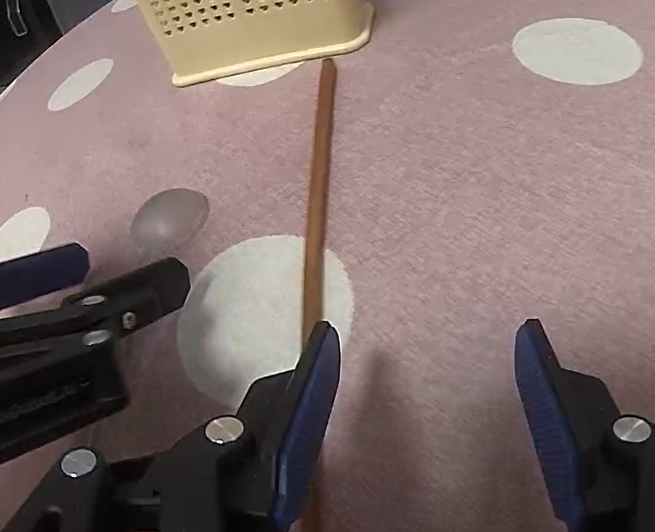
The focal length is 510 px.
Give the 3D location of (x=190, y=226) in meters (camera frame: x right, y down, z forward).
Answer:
(-0.061, -0.016, 0.220)

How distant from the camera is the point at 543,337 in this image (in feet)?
0.363

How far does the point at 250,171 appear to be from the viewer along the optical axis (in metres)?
0.232

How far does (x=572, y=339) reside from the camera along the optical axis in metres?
0.139

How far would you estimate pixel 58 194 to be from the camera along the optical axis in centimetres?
27.8

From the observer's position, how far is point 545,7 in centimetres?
25.4

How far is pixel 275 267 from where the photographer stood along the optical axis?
0.191 m

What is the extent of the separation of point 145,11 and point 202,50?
4.5 centimetres

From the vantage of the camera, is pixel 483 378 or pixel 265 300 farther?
pixel 265 300

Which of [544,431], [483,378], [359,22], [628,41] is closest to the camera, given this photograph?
[544,431]

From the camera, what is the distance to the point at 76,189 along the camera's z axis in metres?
0.273

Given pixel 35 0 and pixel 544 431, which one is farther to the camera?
pixel 35 0

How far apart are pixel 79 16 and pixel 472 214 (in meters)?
1.023

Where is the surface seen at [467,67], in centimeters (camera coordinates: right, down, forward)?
(6.9, -10.0, 23.4)

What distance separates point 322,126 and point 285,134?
2.0cm

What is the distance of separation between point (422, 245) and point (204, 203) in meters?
0.105

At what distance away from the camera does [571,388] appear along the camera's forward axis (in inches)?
3.61

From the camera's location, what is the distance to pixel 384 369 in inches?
6.07

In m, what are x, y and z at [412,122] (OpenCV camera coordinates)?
(0.037, -0.064, 0.219)

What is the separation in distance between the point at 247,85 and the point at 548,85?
0.169m

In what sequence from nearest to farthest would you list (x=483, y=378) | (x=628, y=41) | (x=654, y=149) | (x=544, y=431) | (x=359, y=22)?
(x=544, y=431), (x=483, y=378), (x=654, y=149), (x=628, y=41), (x=359, y=22)

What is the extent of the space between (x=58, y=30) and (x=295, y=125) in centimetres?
88.7

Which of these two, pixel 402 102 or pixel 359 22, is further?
pixel 359 22
